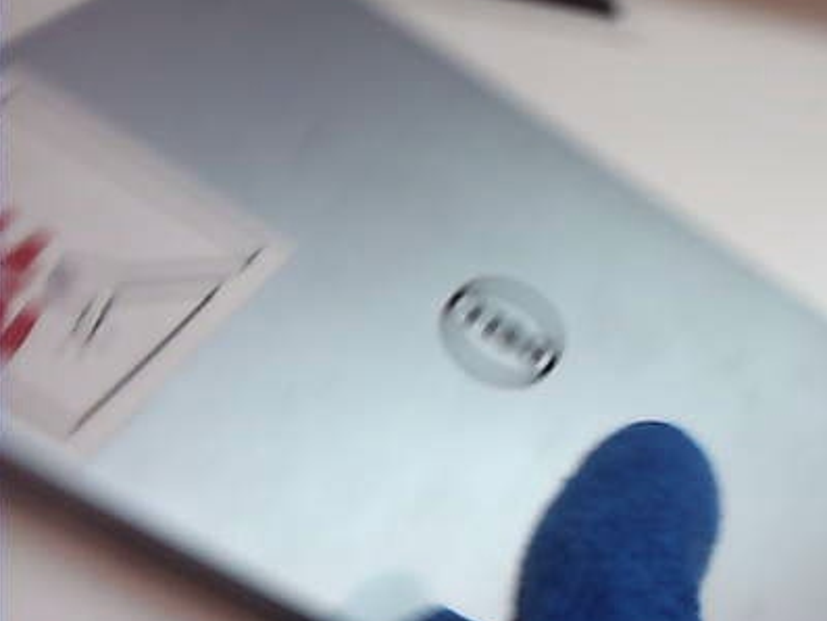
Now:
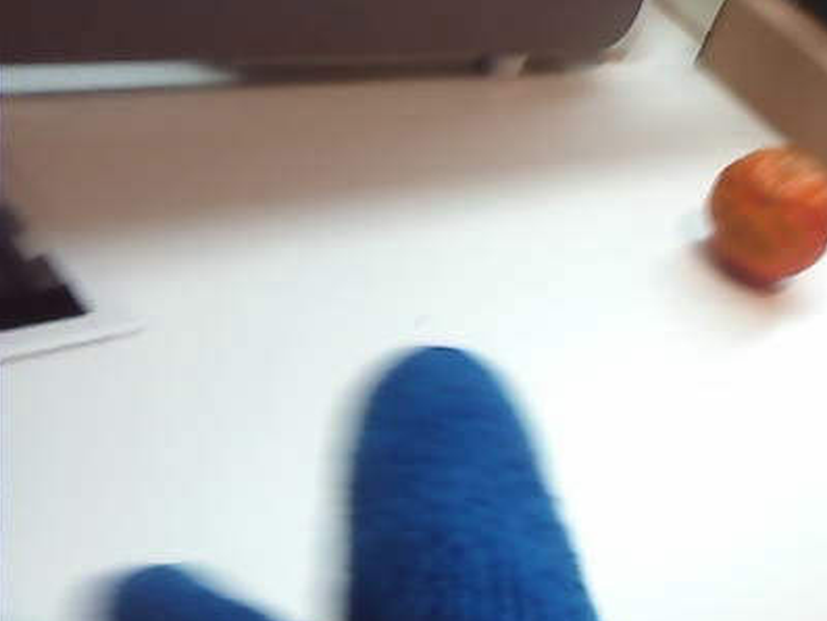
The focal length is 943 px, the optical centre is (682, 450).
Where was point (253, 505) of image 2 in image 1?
[717, 172]
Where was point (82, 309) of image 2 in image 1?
[617, 17]
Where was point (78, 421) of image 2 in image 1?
[619, 82]
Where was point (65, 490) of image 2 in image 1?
[616, 118]
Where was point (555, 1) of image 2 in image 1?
out of view
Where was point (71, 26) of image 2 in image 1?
out of view
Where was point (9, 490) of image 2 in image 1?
[586, 105]
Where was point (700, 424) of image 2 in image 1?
out of view
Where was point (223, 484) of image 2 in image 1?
[700, 153]
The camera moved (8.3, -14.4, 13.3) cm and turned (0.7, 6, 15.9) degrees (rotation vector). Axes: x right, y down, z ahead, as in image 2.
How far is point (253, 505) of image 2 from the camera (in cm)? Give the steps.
Match in image 1: (717, 172)
Lens distortion: small
Without the rotation = (717, 172) rotated by (-0.7, -6, -15.9) degrees = (543, 197)
Disparity in y = 197 − 505 = -308 px
Pixels from centre = 197 − 450 = -253 px
Depth = (focal length × move down − pixels from centre × move ahead) / disparity = (943 × (-14.4) − (-253) × 13.3) / (-308) = (-13579.2 − (-3364.9)) / (-308) = -10214.3 / (-308) = 33.2 cm
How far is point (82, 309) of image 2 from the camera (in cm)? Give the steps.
Match in image 1: (617, 17)
Lens distortion: small
Without the rotation = (617, 17) rotated by (-0.7, -6, -15.9) degrees = (402, 71)
Disparity in x = 402 − 82 = 320 px
Pixels from centre = 402 − 682 = -280 px
Depth = (focal length × move right − pixels from centre × move ahead) / disparity = (943 × 8.3 − (-280) × 13.3) / 320 = (7826.9 − (-3724)) / 320 = 11550.9 / 320 = 36.1 cm
